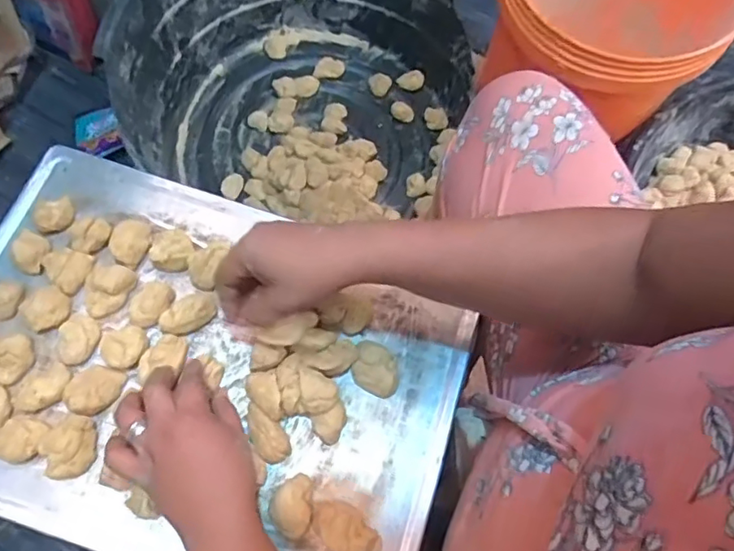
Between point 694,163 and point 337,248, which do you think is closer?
point 337,248

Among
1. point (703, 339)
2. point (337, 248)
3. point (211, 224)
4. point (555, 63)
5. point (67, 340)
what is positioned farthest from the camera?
point (555, 63)

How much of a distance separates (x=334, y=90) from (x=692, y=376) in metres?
0.891

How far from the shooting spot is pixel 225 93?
1007mm

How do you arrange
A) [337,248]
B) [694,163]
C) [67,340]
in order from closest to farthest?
1. [337,248]
2. [67,340]
3. [694,163]

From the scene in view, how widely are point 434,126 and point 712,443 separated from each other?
861 millimetres

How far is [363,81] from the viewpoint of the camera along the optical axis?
3.407ft

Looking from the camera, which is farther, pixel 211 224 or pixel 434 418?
pixel 211 224

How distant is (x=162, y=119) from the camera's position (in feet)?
3.003

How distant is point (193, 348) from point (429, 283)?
224mm

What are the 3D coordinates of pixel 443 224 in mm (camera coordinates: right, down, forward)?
(54, -36, 400)

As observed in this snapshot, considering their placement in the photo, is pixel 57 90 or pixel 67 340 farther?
pixel 57 90

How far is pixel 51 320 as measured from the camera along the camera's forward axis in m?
0.457

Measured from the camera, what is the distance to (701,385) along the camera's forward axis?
24.7 centimetres

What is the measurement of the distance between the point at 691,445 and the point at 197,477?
0.984 ft

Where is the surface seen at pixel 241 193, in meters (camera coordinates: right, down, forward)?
(-0.214, -0.138, 0.918)

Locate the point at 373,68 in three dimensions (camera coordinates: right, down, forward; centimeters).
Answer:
(1.0, -39.4, 107.5)

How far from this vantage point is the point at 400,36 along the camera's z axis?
3.443 ft

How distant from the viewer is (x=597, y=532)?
0.247 metres

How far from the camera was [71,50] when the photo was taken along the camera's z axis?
36.89 inches

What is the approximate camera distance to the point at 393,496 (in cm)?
43.9

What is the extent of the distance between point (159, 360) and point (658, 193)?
2.698 ft

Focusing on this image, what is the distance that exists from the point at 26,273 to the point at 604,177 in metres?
0.539
